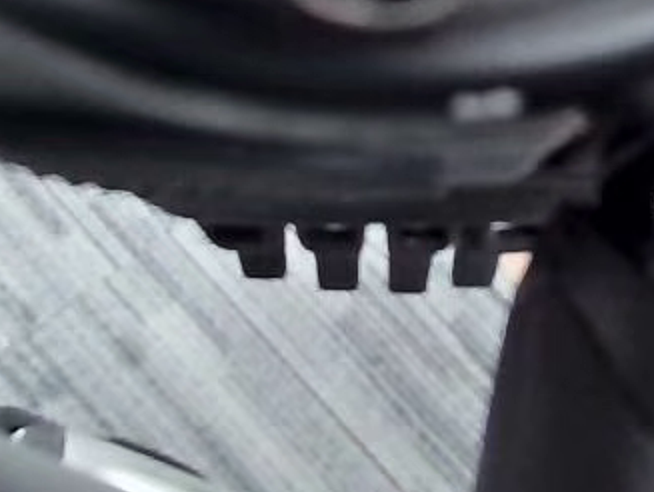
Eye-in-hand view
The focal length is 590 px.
- distance from camera to the surface at (609,89): 4.6cm
- measured depth of the surface at (319,455): 46.3cm
- the surface at (477,277) or the surface at (417,391) farther away: The surface at (417,391)
- the surface at (319,455) to the surface at (377,323) dist: 11.8cm
- the surface at (609,89) ↔ the surface at (481,351) distance: 48.2cm
- the surface at (471,325) camera distance: 51.0cm
- the surface at (377,323) camera depth: 50.1cm
